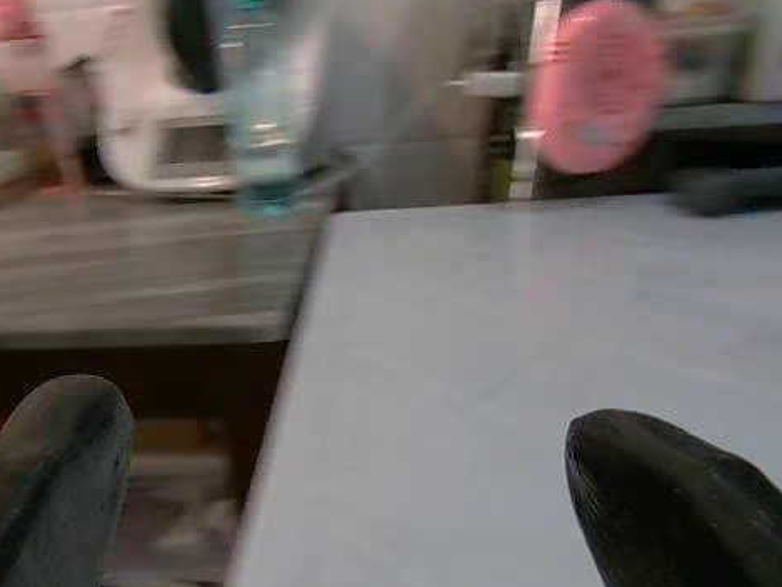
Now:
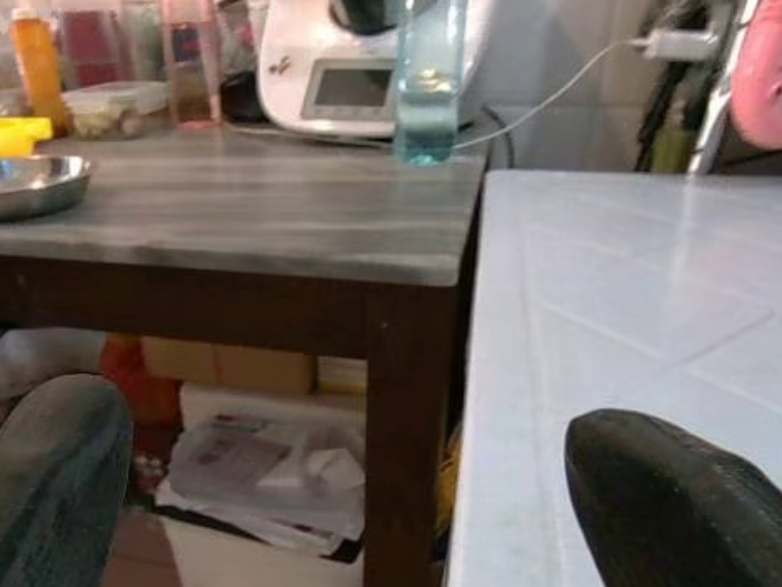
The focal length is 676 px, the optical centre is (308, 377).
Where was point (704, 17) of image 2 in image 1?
[509, 58]
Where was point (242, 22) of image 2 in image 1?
[87, 87]
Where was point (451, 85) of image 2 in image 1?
[285, 137]
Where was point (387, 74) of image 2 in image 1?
[225, 130]
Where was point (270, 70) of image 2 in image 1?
[115, 134]
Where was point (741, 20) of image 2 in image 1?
[529, 62]
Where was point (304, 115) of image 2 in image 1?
[151, 176]
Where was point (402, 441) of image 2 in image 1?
hidden
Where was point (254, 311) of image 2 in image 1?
hidden
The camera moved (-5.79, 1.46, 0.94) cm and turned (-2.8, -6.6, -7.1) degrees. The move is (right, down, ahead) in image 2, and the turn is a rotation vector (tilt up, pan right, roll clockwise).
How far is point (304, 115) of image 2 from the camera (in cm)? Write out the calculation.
In image 1: (151, 176)
Lens distortion: small
Corrected for the turn = (151, 176) rotated by (2.8, 6.6, 7.1) degrees = (257, 130)
Parallax in x = 257 − 304 = -47 px
Pixels from centre = 257 − 308 = -51 px
Depth = (focal length × move right − pixels from centre × move ahead) ÷ parallax = (676 × (-5.79) − (-51) × 0.94) ÷ (-47) = (-3914.04 − (-47.94)) ÷ (-47) = -3866.1 ÷ (-47) = 82.3 cm
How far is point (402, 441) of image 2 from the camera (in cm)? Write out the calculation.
In image 1: hidden, so can't triangulate
Depth by eye ≈ 55.4 cm
